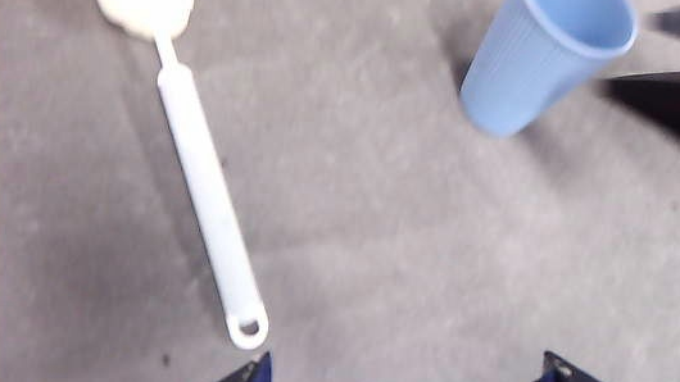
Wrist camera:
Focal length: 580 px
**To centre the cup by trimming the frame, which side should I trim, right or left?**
left

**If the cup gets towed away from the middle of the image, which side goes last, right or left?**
left

